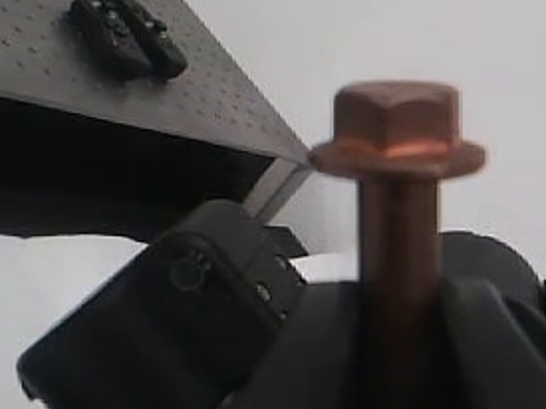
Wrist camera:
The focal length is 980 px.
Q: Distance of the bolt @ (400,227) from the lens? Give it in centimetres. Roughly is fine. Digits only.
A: 10
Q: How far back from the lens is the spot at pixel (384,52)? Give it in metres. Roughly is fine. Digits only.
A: 0.93
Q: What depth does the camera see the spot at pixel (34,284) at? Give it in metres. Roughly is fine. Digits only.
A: 0.63
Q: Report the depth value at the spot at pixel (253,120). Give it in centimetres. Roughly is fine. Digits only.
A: 94
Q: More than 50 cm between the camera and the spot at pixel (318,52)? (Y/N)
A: Y.
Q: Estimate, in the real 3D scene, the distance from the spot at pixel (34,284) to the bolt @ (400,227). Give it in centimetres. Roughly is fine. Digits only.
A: 55
